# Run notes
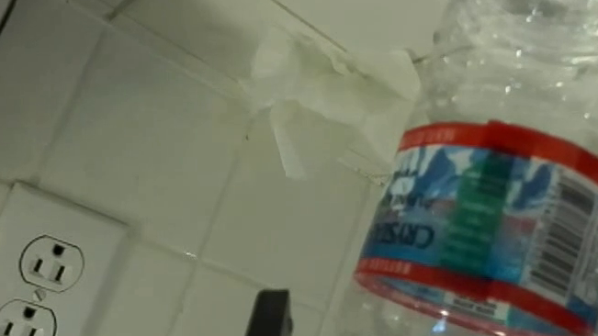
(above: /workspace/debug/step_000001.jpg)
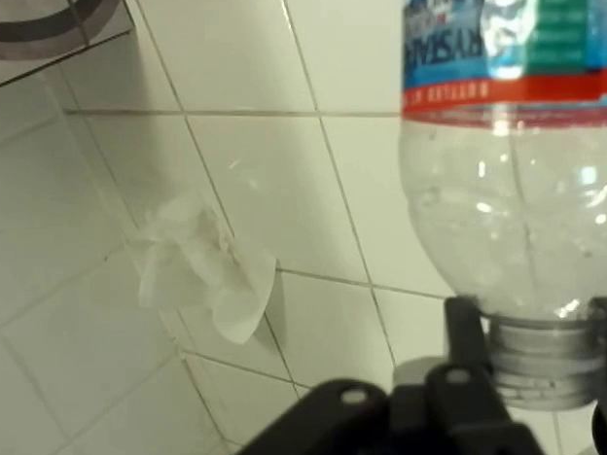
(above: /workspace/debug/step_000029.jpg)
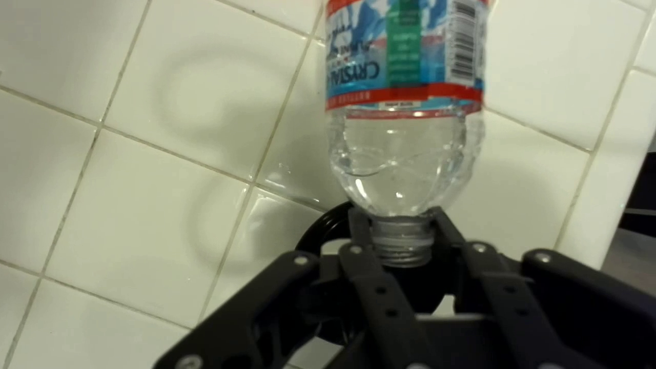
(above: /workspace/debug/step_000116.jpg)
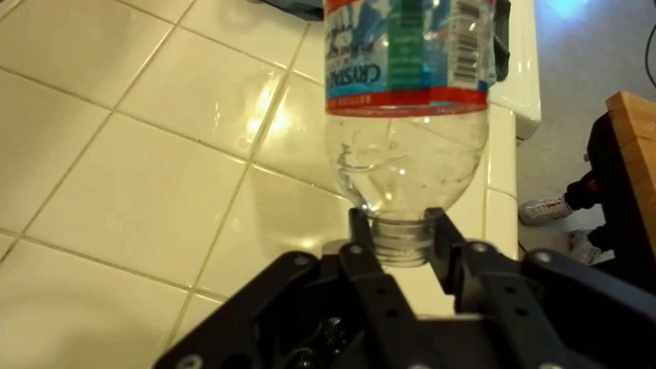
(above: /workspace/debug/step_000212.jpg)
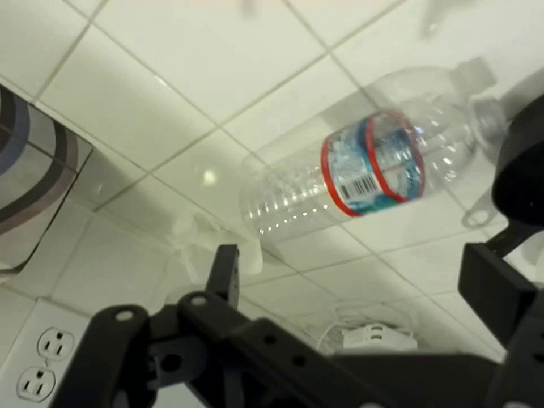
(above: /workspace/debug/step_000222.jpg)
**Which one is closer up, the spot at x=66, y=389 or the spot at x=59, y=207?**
spot at x=66, y=389

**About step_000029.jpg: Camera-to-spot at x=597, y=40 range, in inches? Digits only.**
4.4

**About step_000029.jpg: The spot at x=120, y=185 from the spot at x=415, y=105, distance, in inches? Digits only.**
17.6

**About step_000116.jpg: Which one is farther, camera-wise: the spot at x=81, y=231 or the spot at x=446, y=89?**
spot at x=81, y=231

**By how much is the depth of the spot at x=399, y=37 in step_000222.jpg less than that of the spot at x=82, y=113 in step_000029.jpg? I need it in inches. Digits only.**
11.7

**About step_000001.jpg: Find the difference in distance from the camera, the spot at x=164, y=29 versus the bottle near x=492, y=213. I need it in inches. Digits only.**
10.2

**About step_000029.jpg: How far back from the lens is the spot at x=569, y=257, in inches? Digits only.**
5.0

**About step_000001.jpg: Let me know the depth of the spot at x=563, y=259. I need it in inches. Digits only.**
5.7

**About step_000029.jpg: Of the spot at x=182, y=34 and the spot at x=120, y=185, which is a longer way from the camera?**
spot at x=120, y=185

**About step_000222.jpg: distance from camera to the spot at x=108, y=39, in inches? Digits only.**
11.0

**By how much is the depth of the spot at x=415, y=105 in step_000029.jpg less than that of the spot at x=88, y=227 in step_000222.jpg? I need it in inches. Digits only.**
13.9

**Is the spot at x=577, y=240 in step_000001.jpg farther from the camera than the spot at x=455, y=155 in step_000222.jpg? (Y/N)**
N.

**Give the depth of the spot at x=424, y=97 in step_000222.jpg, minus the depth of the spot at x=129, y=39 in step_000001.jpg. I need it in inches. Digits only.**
-6.6

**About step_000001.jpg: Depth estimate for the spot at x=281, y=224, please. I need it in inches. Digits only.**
19.0

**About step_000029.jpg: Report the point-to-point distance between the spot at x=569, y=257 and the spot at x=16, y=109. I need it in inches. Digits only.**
18.8

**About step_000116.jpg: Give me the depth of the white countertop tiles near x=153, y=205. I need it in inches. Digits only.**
10.3

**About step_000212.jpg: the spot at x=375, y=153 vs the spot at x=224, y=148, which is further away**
spot at x=224, y=148

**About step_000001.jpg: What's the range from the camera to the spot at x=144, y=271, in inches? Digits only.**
16.9

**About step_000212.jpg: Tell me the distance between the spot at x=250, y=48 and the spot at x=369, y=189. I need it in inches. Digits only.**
11.0

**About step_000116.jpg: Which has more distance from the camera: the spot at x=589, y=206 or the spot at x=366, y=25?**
spot at x=589, y=206

